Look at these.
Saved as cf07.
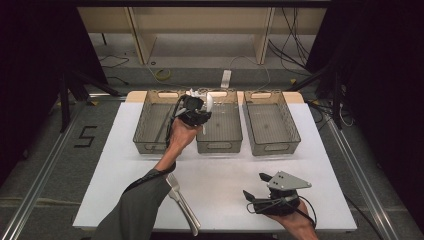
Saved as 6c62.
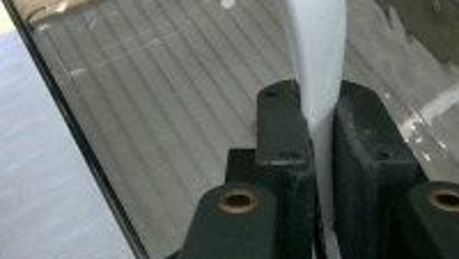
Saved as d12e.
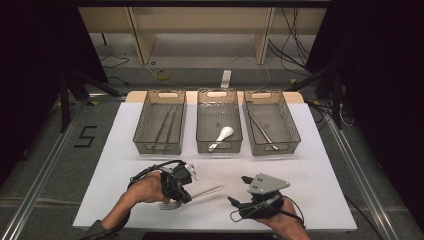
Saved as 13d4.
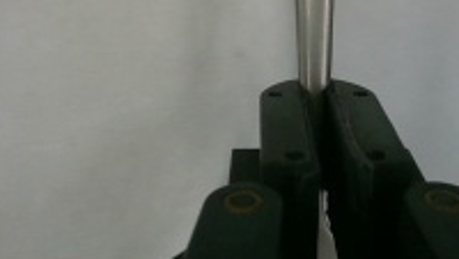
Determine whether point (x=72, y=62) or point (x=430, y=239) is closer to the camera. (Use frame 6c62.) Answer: It's point (x=430, y=239).
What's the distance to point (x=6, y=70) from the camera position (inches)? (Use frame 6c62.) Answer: I'd say 10.5 in.
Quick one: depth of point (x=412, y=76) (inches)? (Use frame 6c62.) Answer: That's 9.4 in.
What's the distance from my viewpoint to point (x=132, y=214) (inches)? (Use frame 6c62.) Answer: 8.9 in.
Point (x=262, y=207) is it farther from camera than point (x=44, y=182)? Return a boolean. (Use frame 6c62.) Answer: False
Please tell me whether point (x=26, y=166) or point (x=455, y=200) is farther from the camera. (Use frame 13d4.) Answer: The more distant is point (x=26, y=166).
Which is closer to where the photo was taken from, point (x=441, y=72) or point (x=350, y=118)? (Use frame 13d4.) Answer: Point (x=350, y=118) is nearer the lens.
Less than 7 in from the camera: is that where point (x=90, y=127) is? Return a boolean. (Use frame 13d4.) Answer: True
